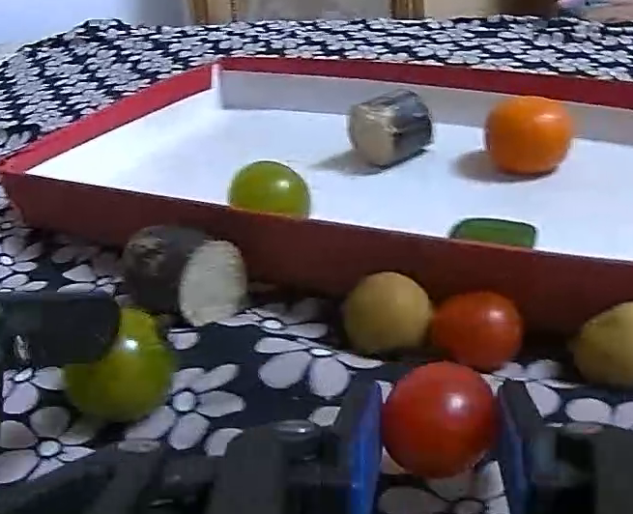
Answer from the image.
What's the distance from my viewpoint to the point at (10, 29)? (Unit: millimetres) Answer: The distance between the lens and the point at (10, 29) is 1095 millimetres.
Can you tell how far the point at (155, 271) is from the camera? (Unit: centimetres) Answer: The point at (155, 271) appears at a camera distance of 25.1 centimetres.
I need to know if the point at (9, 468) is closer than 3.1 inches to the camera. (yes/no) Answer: No.
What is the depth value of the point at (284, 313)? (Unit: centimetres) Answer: The estimated depth of the point at (284, 313) from the camera is 26.5 centimetres.
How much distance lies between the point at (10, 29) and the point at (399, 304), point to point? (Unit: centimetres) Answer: The real-world distance between the point at (10, 29) and the point at (399, 304) is approximately 110.2 centimetres.
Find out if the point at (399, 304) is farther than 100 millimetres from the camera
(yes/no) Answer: Yes.
